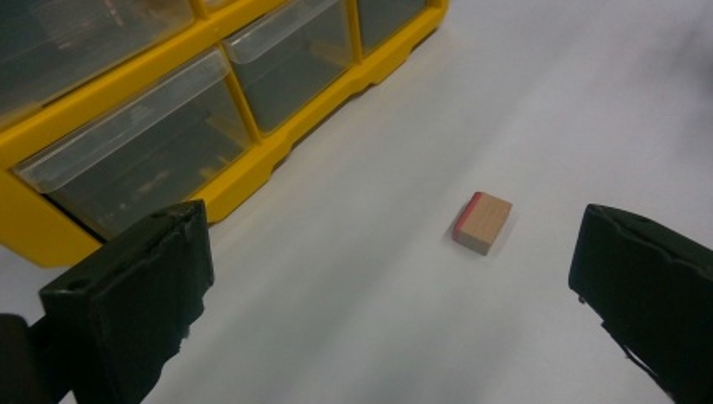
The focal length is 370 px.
**Find the depth of the wooden block at (481, 221). I need it in centimetres. Roughly is fine. Digits only.**
23

**Looking at this picture, how long is the wooden block at (481, 221)? I need it in centimetres. Roughly is fine. Digits only.**
4

**Can I get the width of the wooden block at (481, 221)? I need it in centimetres. Roughly is fine. Digits only.**
3

